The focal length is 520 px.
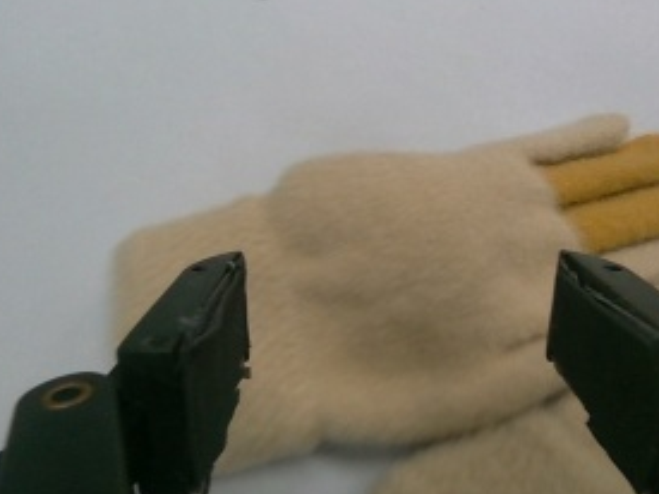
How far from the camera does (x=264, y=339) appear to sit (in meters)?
0.137

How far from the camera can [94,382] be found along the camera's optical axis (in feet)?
0.224

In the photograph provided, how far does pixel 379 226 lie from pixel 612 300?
7.7 cm

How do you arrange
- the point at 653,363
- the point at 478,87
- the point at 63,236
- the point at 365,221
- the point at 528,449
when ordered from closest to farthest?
the point at 653,363 < the point at 528,449 < the point at 365,221 < the point at 63,236 < the point at 478,87

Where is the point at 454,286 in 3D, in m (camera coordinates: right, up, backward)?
(0.034, -0.011, -0.141)

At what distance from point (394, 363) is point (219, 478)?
5.6cm

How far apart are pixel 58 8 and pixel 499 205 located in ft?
0.774

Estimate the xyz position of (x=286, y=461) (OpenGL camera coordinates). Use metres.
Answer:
(-0.011, -0.058, -0.140)

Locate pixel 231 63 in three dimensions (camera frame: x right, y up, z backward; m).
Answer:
(-0.043, 0.081, -0.235)

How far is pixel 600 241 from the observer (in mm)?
154

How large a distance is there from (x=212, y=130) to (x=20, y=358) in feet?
0.348

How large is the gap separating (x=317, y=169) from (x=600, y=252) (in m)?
0.090

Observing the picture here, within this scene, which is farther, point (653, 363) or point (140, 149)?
point (140, 149)

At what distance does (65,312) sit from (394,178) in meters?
0.112

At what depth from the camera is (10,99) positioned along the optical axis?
226mm

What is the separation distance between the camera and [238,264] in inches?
3.69

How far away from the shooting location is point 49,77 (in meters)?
0.233

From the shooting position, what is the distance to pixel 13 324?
169 millimetres

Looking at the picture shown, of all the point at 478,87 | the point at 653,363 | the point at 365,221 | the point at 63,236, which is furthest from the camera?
the point at 478,87

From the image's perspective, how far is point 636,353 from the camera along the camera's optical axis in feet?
0.228

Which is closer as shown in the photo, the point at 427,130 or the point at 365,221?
the point at 365,221

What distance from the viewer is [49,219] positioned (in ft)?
0.627
